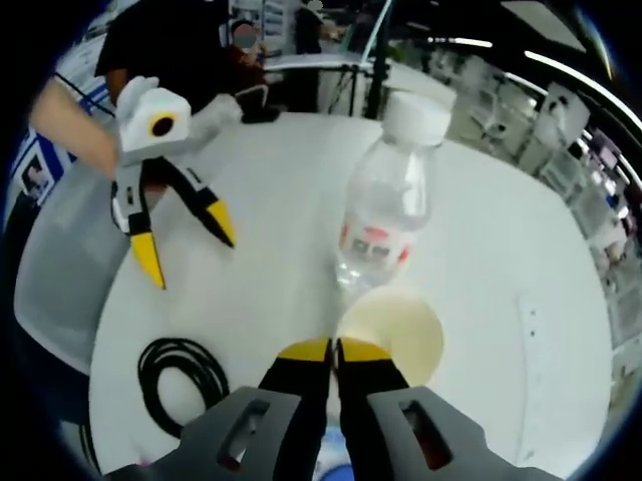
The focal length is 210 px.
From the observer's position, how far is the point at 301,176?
31.0 centimetres

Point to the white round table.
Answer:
(522, 332)

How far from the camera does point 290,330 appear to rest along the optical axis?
0.598 ft

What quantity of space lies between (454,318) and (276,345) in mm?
188

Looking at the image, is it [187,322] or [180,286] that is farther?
[180,286]

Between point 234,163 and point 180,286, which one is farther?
point 234,163

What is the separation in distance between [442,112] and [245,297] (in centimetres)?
21.6

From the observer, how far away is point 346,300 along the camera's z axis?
0.204 meters

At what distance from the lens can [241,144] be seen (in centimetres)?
36.9

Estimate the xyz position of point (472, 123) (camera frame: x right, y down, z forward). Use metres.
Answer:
(2.040, -1.736, 2.182)

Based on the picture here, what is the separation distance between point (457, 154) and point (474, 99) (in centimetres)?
311.4

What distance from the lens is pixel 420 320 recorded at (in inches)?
4.74

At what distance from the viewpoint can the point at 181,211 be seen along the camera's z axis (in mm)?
256

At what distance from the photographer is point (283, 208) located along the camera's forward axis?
26.9 cm

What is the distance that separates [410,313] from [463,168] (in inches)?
16.53

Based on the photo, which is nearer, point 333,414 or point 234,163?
point 333,414

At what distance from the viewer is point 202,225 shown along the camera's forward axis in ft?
0.800

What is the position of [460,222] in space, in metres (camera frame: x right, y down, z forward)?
(0.200, -0.033, 0.283)
